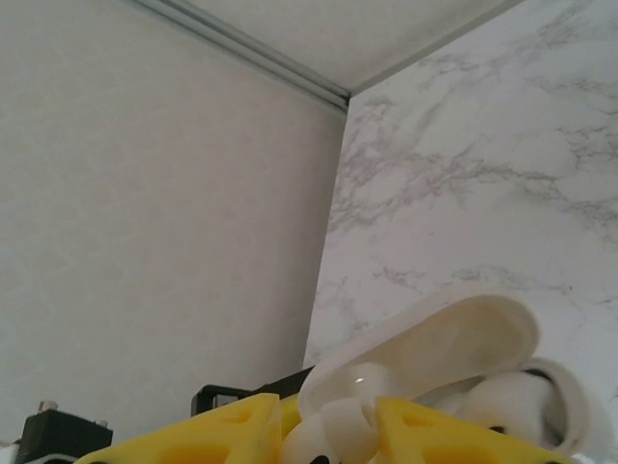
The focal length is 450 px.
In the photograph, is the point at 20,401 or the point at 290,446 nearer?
the point at 290,446

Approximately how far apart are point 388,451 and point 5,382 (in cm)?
63.0

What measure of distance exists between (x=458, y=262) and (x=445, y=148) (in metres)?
0.158

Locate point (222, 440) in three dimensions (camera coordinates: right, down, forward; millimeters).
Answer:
(-14, 33, 70)

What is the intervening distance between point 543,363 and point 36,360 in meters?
0.635

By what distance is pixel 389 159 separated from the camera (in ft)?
2.183

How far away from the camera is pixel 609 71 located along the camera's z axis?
412 millimetres

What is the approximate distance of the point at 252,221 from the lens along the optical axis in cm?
75.8

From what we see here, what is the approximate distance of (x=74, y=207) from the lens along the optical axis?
0.617 m

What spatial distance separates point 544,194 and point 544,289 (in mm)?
96

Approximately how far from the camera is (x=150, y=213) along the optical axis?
670mm

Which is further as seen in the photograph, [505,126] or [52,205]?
[52,205]

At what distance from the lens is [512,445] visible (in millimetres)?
67

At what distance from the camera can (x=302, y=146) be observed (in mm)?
829

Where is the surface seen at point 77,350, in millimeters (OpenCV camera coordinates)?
(-305, 156, 596)

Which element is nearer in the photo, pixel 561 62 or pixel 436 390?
pixel 436 390

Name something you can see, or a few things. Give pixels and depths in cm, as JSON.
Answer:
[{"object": "open case", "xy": [440, 350], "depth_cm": 9.5}]

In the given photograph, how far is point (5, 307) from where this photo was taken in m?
0.559
